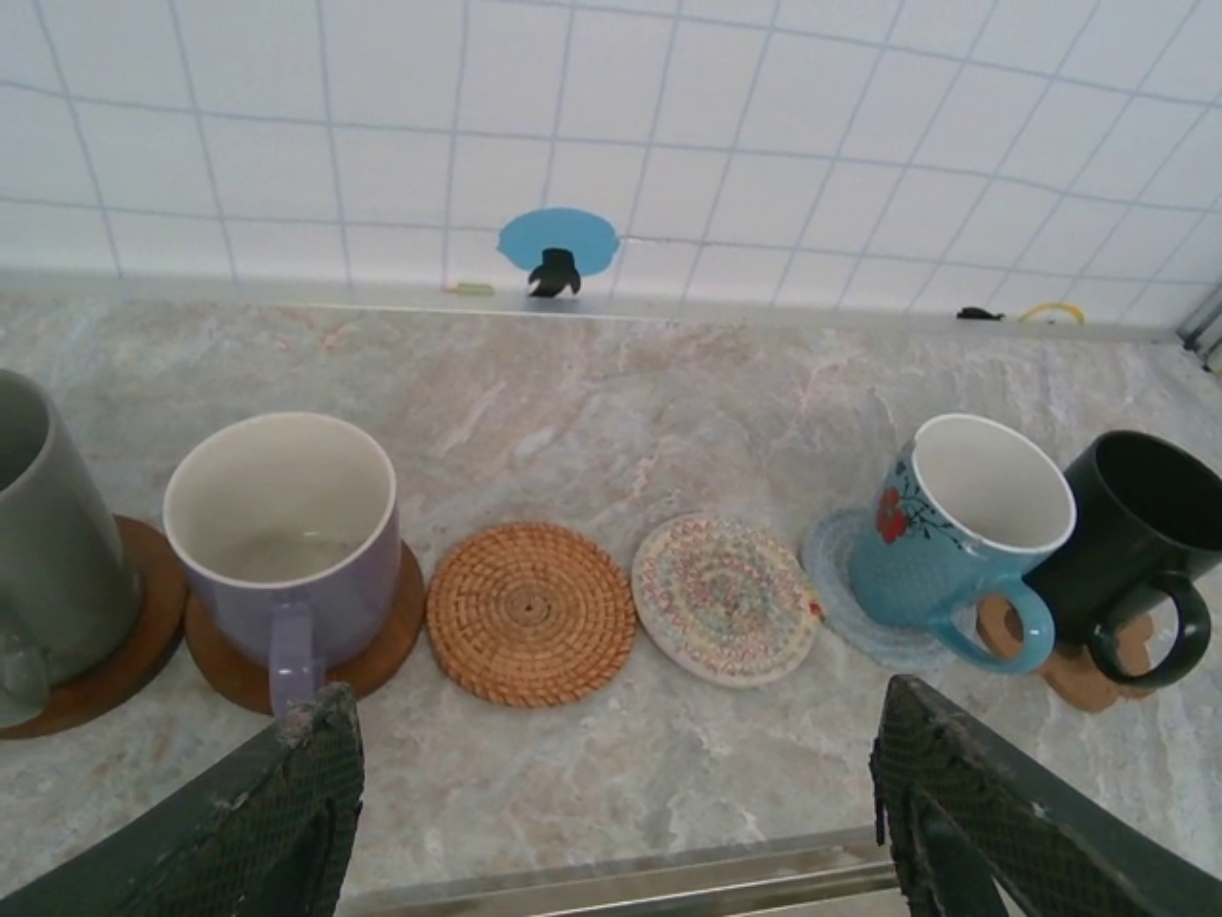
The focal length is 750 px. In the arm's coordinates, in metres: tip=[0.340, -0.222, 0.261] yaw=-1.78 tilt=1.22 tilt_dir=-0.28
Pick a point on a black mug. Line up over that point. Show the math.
Black mug: at (1146, 545)
Going straight down, the gripper lands: below the image
Error right in the image ≈ 0.294 m
Error up in the image ≈ 0.172 m
Image right, in the arm's axes = (cos(yaw), sin(yaw)) = (cos(-1.78), sin(-1.78)) = (-0.208, -0.978)
Image up, in the arm's axes = (-sin(yaw), cos(yaw)) = (0.978, -0.208)
Move = error right · image right + error up · image up = 0.294 · (-0.208, -0.978) + 0.172 · (0.978, -0.208) = (0.107, -0.323) m
Target = tip + move = (0.340, -0.222) + (0.107, -0.323) = (0.447, -0.545) m
Distance to move = √(0.107² + (-0.323)²) = 0.340 m
Lined up to begin with (within 0.02 m)? 0.340 ≥ 0.02, so no
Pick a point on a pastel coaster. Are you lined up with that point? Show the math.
Pastel coaster: at (726, 597)
Going straight down, the gripper lands: below the image
Error right in the image ≈ 0.110 m
Error up in the image ≈ 0.179 m
Image right, in the arm's axes = (cos(yaw), sin(yaw)) = (cos(-1.78), sin(-1.78)) = (-0.208, -0.978)
Image up, in the arm's axes = (-sin(yaw), cos(yaw)) = (0.978, -0.208)
Move = error right · image right + error up · image up = 0.110 · (-0.208, -0.978) + 0.179 · (0.978, -0.208) = (0.152, -0.145) m
Target = tip + move = (0.340, -0.222) + (0.152, -0.145) = (0.492, -0.367) m
Distance to move = √(0.152² + (-0.145)²) = 0.210 m
Lined up (within 0.02 m)? 0.210 ≥ 0.02, so no
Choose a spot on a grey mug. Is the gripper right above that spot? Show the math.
Grey mug: at (48, 526)
Going straight down, the gripper lands: below the image
Error right in the image ≈ -0.176 m
Error up in the image ≈ 0.121 m
Image right, in the arm's axes = (cos(yaw), sin(yaw)) = (cos(-1.78), sin(-1.78)) = (-0.208, -0.978)
Image up, in the arm's axes = (-sin(yaw), cos(yaw)) = (0.978, -0.208)
Move = error right · image right + error up · image up = -0.176 · (-0.208, -0.978) + 0.121 · (0.978, -0.208) = (0.155, 0.147) m
Target = tip + move = (0.340, -0.222) + (0.155, 0.147) = (0.495, -0.075) m
Distance to move = √(0.155² + 0.147²) = 0.214 m
Lined up (within 0.02 m)? 0.214 ≥ 0.02, so no
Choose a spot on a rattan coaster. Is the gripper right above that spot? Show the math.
Rattan coaster: at (529, 614)
Going straight down, the gripper lands: below the image
Error right in the image ≈ 0.004 m
Error up in the image ≈ 0.158 m
Image right, in the arm's axes = (cos(yaw), sin(yaw)) = (cos(-1.78), sin(-1.78)) = (-0.208, -0.978)
Image up, in the arm's axes = (-sin(yaw), cos(yaw)) = (0.978, -0.208)
Move = error right · image right + error up · image up = 0.004 · (-0.208, -0.978) + 0.158 · (0.978, -0.208) = (0.154, -0.037) m
Target = tip + move = (0.340, -0.222) + (0.154, -0.037) = (0.494, -0.259) m
Distance to move = √(0.154² + (-0.037)²) = 0.158 m
Lined up (within 0.02 m)? 0.158 ≥ 0.02, so no
